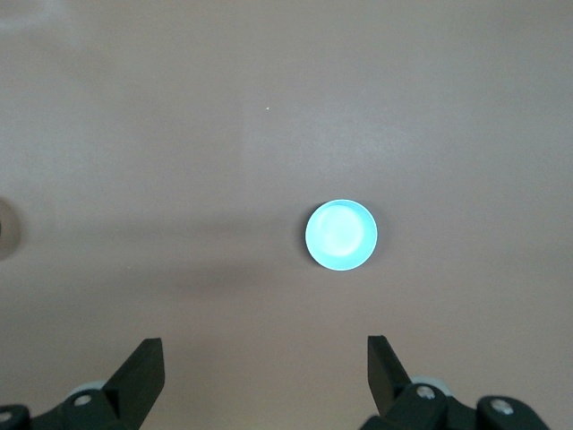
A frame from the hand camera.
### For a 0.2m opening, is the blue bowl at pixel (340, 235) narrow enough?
Yes.

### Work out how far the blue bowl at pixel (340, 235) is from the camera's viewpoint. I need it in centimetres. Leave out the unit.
61.1

